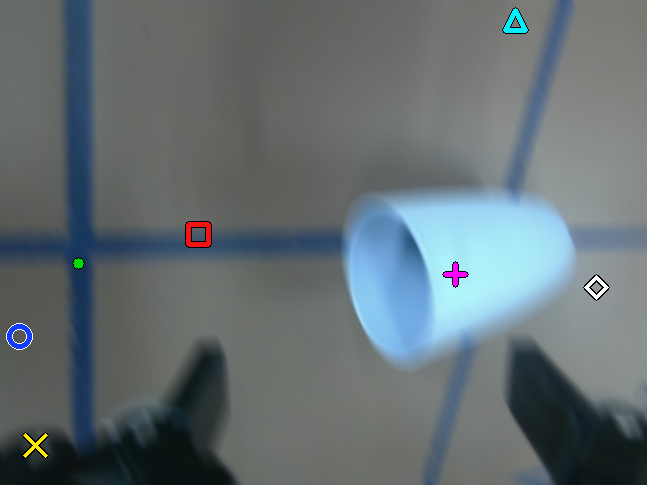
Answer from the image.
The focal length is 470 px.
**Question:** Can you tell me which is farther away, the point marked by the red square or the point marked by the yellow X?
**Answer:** the point marked by the red square

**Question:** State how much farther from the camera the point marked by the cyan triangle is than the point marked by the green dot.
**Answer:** ~0.039 m

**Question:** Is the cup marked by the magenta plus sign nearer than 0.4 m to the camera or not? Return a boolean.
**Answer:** true

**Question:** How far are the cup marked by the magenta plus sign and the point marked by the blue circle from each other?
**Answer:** ~0.198 m

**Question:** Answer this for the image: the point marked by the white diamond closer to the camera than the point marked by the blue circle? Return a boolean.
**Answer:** false

